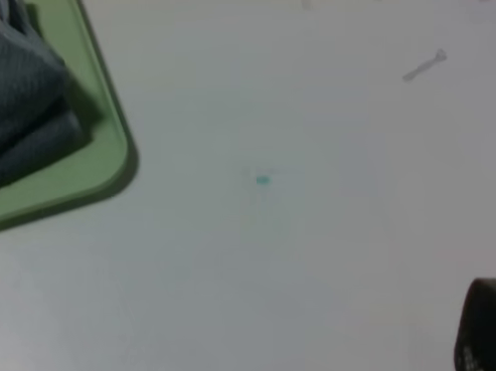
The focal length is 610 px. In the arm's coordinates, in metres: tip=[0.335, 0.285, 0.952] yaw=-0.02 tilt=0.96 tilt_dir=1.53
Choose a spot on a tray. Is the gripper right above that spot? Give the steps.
Tray: pixel (92, 156)
Going straight down, the gripper lands: below the picture
Gap right in the picture ~ -0.058 m
Gap up in the picture ~ 0.207 m
Picture right, in the arm's axes = (cos(yaw), sin(yaw)) = (cos(-0.02), sin(-0.02)) = (1.000, -0.020)
Picture up, in the arm's axes = (-sin(yaw), cos(yaw)) = (0.020, 1.000)
Move = gap right * picture right + gap up * picture up = -0.058 * (1.000, -0.020) + 0.207 * (0.020, 1.000) = (-0.054, 0.208) m
New position = tip + move = (0.335, 0.285) + (-0.054, 0.208) = (0.281, 0.493) m
Length of the move = sqrt((-0.054)**2 + 0.208**2) = 0.215 m
Lined up (within 0.02 m)? 0.215 >= 0.02, so no
